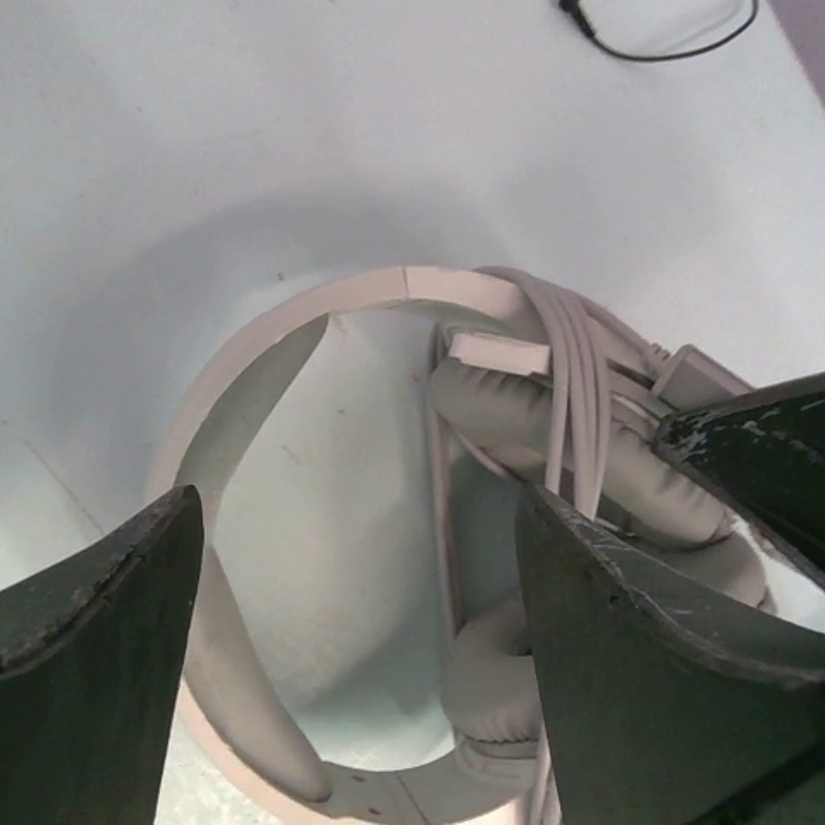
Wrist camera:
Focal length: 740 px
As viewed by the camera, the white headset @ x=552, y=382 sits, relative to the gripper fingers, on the right.
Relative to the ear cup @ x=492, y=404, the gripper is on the left.
